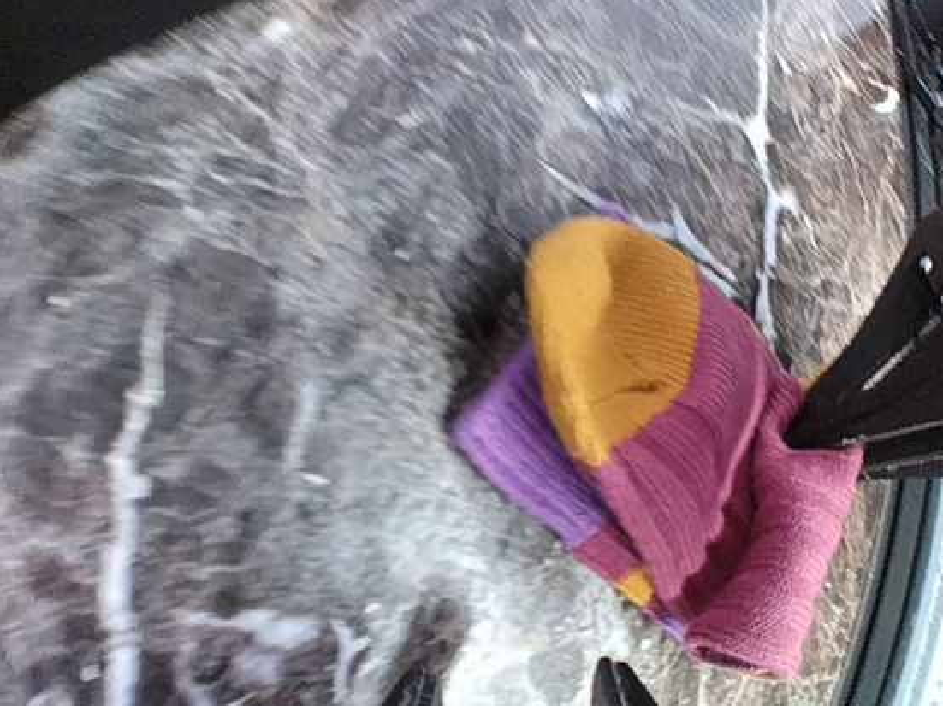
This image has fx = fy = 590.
**how much do i slide the jaws over and up or down so they're lined up on the striped sock at (658,429)
Give it in cm. A rough figure will do.**
right by 3 cm and up by 2 cm

**The striped sock at (658,429) — how far ahead of the fingertips along the approach axis, in cm? A rough figure will do.**
approximately 5 cm

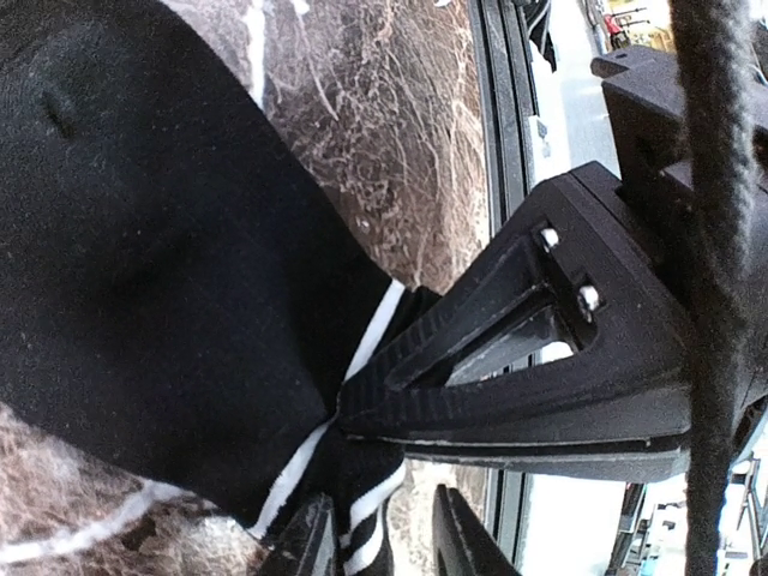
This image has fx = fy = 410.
**how much do i slide the jaws over and up or down so they're lined up on the cuff at (373,330)
Give it in cm. A rough figure will do.**
left by 0 cm and up by 3 cm

**The cuff at (373,330) — how far ahead of the fingertips along the approach axis, in cm? A rough figure will do.**
approximately 4 cm

